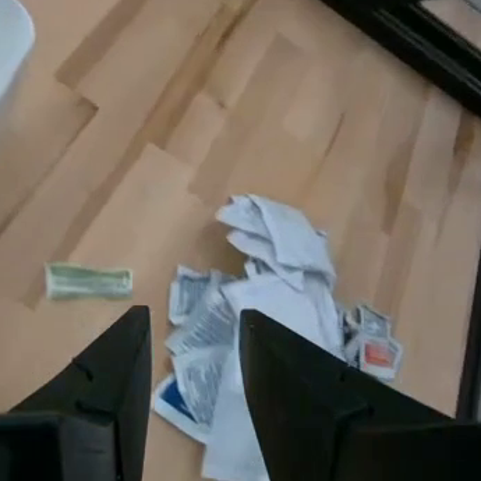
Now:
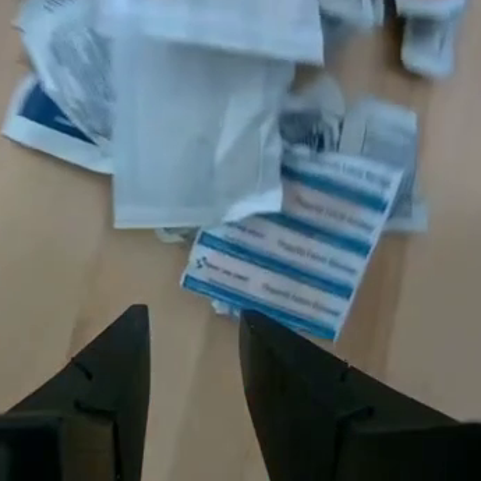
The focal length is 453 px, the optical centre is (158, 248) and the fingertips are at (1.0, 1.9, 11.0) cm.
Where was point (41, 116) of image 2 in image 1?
[172, 402]
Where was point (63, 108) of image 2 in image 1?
[186, 401]
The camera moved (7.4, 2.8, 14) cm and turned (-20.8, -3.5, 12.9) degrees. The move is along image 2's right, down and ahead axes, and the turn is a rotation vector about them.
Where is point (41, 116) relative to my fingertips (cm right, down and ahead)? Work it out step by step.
Same point in image 1: (172, 402)
Lens distortion: small
With the camera's turn undone = (172, 402) rotated by (20.8, 3.5, -12.9) degrees = (213, 224)
Disparity in x = 213 - 41 = 172 px
Pixels from centre = 213 - 158 = 55 px
Depth = (focal length · move right - pixels from centre · move ahead) / disparity = (453 · 7.4 - 55 · 14) / 172 = (3352.2 - 770) / 172 = 2582.2 / 172 = 15.0 cm
Right of the camera = (x - centre x) · depth / focal length = (41 - 158) · 15.0 / 453 = -3.9 cm
Down from the camera = (y - centre y) · depth / focal length = (116 - 248) · 15.0 / 453 = -4.4 cm
From the fingertips = (right, down, depth) - fingertips = (-3.9, -4.4, 15.0) - (1.0, 1.9, 11.0) = (-4.9, -6.3, 4.0) cm
Would closing now pinch that exact spot? no
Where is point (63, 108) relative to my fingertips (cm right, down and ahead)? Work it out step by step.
Same point in image 1: (186, 401)
Lens distortion: small
With the camera's turn undone = (186, 401) rotated by (20.8, 3.5, -12.9) degrees = (226, 220)
Disparity in x = 226 - 63 = 163 px
Pixels from centre = 226 - 158 = 68 px
Depth = (focal length · move right - pixels from centre · move ahead) / disparity = (453 · 7.4 - 68 · 14) / 163 = (3352.2 - 952) / 163 = 2400.2 / 163 = 14.7 cm
Right of the camera = (x - centre x) · depth / focal length = (63 - 158) · 14.7 / 453 = -3.1 cm
Down from the camera = (y - centre y) · depth / focal length = (108 - 248) · 14.7 / 453 = -4.5 cm
From the fingertips = (right, down, depth) - fingertips = (-3.1, -4.5, 14.7) - (1.0, 1.9, 11.0) = (-4.1, -6.4, 3.7) cm
Would closing now pinch that exact spot? no
